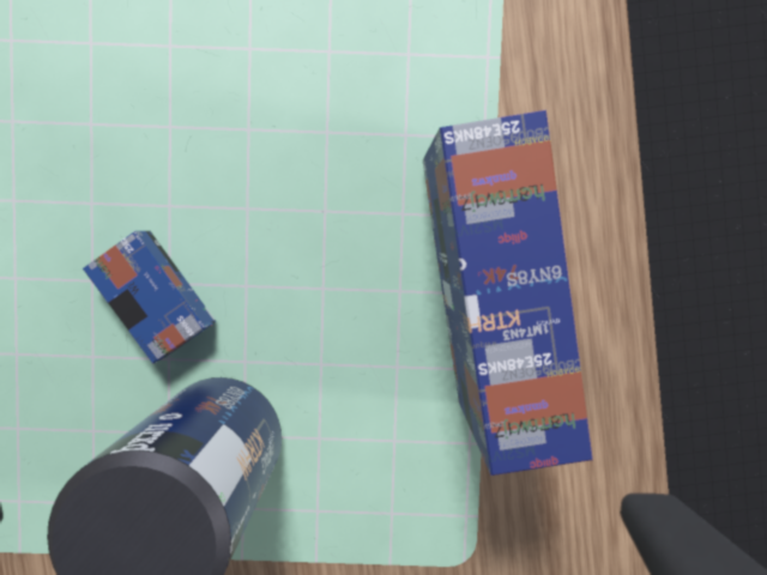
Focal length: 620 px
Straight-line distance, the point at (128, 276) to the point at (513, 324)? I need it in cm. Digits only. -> 19.4
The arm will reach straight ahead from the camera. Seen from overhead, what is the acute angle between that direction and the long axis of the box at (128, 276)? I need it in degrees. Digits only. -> 35
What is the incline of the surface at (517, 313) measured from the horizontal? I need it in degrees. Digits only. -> 0
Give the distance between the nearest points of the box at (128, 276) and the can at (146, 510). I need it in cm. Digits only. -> 2.0
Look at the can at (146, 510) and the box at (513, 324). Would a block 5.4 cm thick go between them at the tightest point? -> Yes.
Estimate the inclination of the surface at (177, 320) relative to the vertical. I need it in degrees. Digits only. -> 90
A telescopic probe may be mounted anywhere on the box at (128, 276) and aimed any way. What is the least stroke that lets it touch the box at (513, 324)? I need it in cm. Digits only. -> 12.2
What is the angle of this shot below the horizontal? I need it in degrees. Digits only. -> 85
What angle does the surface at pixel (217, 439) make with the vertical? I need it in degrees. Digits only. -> 0
